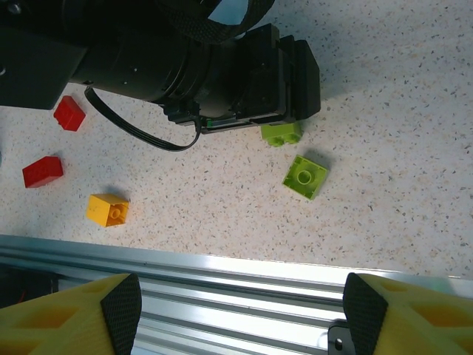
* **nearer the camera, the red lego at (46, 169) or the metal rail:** The metal rail.
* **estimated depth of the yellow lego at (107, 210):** 36.0 cm.
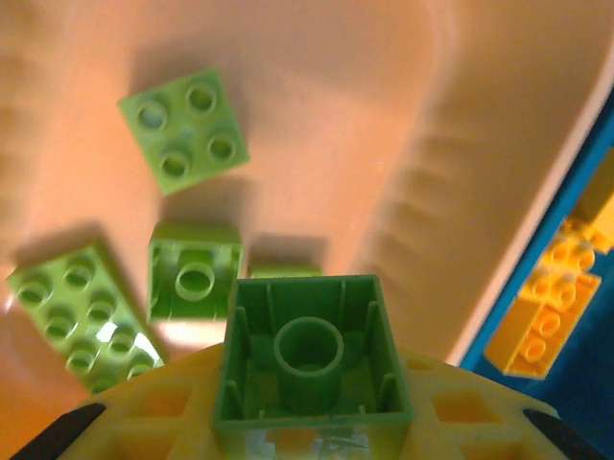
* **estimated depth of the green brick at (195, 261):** 13.2 cm.
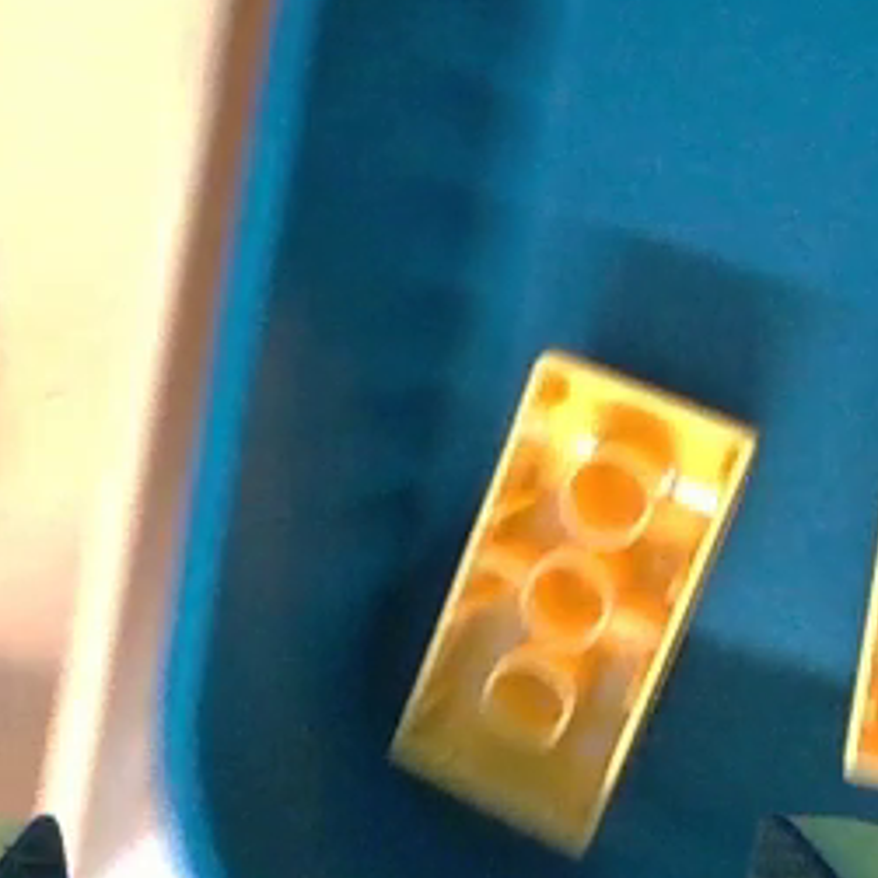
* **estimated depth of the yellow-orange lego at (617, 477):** 19.1 cm.
